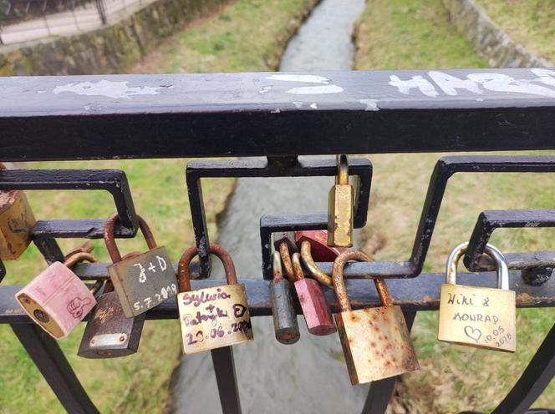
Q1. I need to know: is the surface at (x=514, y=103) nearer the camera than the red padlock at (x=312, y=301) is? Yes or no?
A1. yes

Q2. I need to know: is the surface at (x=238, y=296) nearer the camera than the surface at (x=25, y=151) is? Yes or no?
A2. no

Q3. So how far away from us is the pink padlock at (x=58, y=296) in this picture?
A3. 344 mm

